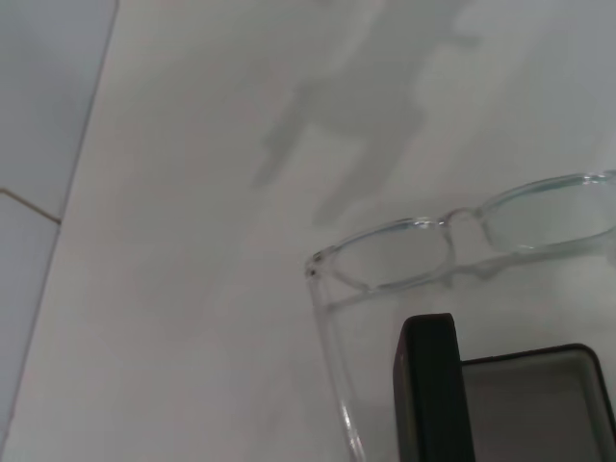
- Estimate the distance from the camera to the point at column 439, row 272. Use a full sentence.
- The camera is separated from the point at column 439, row 272 by 29.1 cm.
- Please tell me the depth of the point at column 394, row 38 as seen from the camera. Use a full sentence.
- Measured from the camera, the point at column 394, row 38 is 37.7 cm away.
- Where along the depth axis is the point at column 383, row 51, counting from the camera? Use a full sentence.
- In camera coordinates, the point at column 383, row 51 has a depth of 37.6 cm.
- Estimate the true distance between the point at column 584, row 256 and the point at column 394, row 38. Use a full sentence.
- Going straight from the point at column 584, row 256 to the point at column 394, row 38 covers 18.9 cm.
- Depth estimate for the point at column 543, row 226, please. Use a full sentence.
- From the lens, the point at column 543, row 226 is about 27.8 cm away.
- Find the depth of the point at column 230, row 370. Use a full sentence.
- Measured from the camera, the point at column 230, row 370 is 32.2 cm away.
- From this vantage point, how far off is the point at column 584, row 256? Use a full sentence.
- Relative to the camera, the point at column 584, row 256 sits at a depth of 26.3 cm.
